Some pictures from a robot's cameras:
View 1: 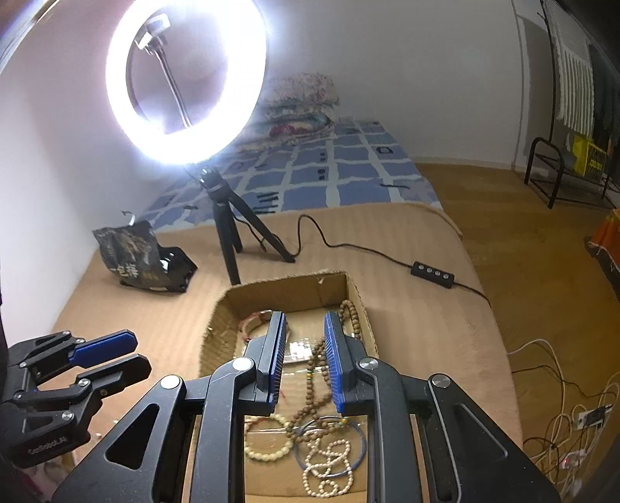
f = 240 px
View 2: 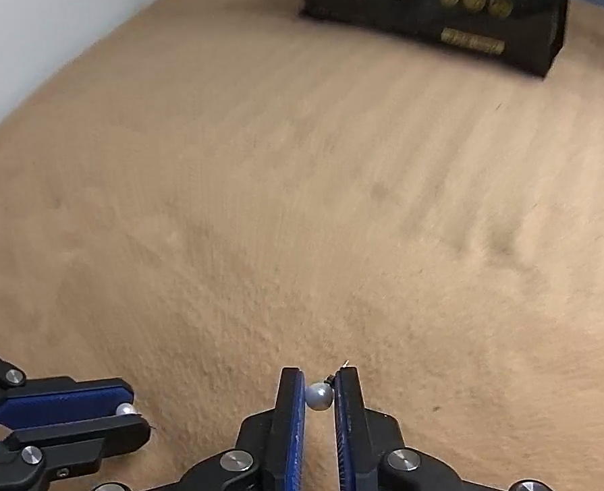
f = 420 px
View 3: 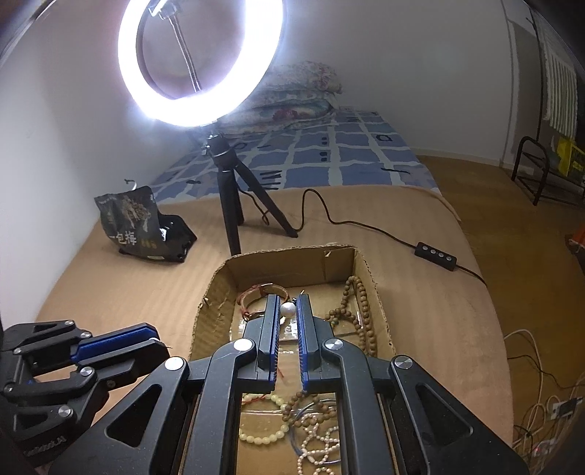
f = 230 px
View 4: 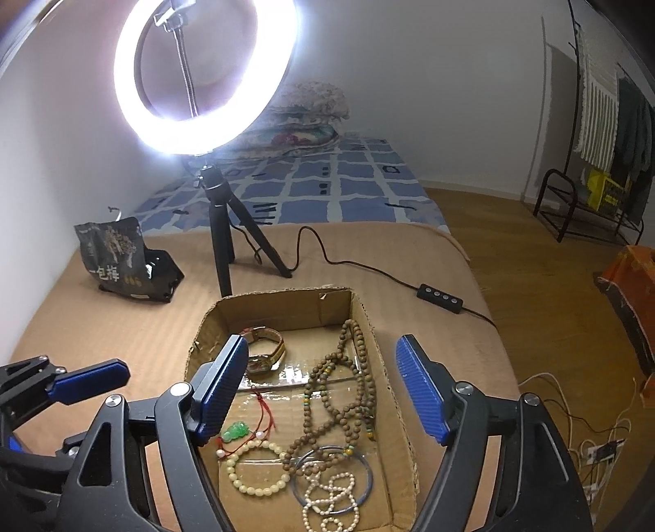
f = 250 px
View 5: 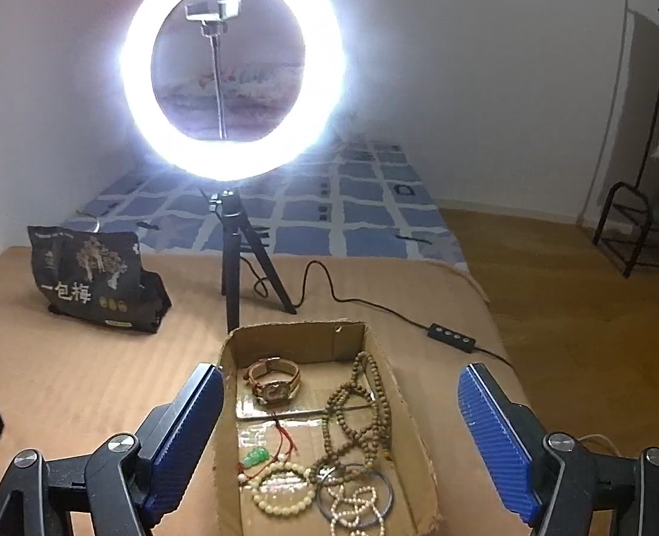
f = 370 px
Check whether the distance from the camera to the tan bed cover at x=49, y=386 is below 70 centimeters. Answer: Yes.
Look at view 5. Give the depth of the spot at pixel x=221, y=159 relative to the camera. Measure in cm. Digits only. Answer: 38.9
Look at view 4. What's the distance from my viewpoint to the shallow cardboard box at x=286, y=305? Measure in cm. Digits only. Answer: 28.6
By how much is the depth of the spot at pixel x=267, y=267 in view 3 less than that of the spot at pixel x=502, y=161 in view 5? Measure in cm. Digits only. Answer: 137.0
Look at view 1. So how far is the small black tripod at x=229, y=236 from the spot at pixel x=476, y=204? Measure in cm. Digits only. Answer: 125.3
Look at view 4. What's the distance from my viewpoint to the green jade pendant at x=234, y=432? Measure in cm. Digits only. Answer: 20.4
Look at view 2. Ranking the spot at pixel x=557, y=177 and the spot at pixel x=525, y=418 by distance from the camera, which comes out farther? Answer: spot at pixel x=557, y=177
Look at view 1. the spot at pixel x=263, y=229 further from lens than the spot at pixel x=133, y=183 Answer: No.
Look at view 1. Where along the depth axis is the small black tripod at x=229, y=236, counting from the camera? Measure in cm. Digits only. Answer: 32.8
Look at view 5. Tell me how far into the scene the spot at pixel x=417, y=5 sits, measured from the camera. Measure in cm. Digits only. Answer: 126.0
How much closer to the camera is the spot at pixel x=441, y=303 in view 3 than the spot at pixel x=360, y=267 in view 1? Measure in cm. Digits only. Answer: 13.7
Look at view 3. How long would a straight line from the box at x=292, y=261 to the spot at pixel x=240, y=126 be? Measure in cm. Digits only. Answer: 93.4
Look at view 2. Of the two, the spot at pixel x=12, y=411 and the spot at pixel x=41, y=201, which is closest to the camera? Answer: spot at pixel x=12, y=411
